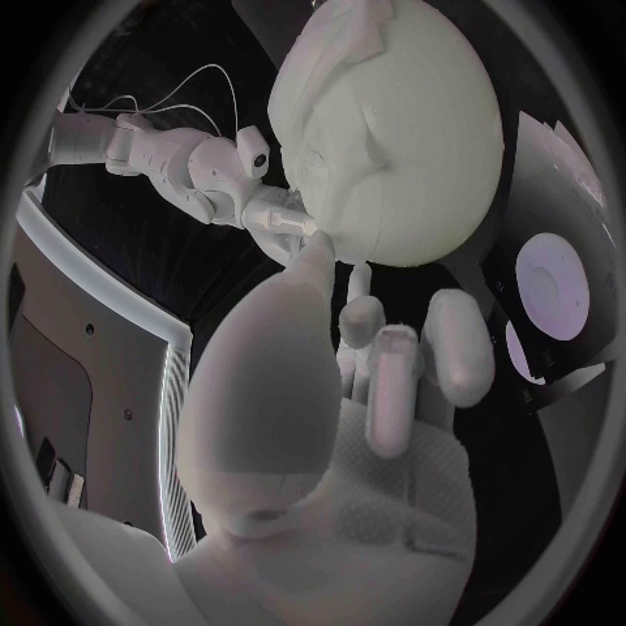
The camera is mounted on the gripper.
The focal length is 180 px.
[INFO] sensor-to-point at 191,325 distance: 5 feet
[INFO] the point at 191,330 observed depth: 5 feet
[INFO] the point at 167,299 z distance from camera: 4 feet
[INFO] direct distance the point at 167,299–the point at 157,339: 1 foot
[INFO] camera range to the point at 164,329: 4 feet
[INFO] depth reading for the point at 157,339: 4 feet
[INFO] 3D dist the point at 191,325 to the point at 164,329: 1 foot
